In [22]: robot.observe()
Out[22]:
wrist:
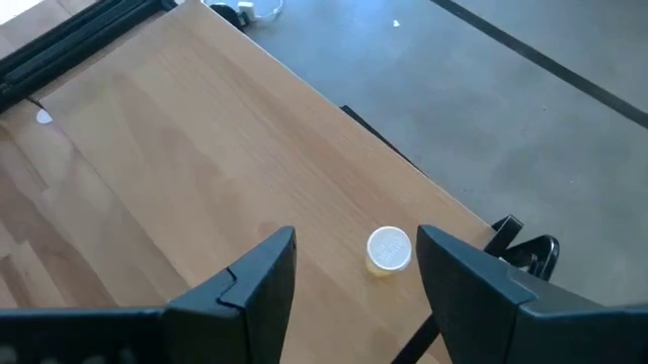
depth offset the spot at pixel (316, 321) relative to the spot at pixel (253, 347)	17.5cm
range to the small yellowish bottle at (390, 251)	19.5cm
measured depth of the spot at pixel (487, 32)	162.9cm
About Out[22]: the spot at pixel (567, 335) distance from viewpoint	4.9cm
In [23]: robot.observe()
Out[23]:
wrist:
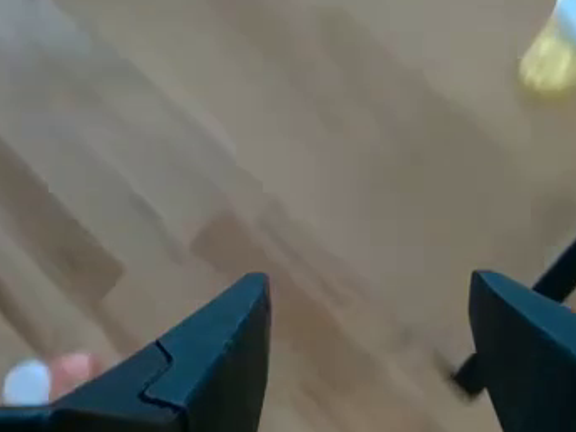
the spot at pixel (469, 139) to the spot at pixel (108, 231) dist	26.9cm
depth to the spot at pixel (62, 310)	39.2cm
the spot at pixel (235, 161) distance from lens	23.1cm
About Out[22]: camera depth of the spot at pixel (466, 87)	150.9cm
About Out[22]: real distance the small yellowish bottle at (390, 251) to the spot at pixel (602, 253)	143.3cm
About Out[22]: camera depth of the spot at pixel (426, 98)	149.4cm
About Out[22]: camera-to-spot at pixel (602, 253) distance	121.2cm
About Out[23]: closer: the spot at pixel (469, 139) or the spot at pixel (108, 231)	the spot at pixel (469, 139)
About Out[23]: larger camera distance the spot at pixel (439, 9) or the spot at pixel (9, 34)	the spot at pixel (9, 34)
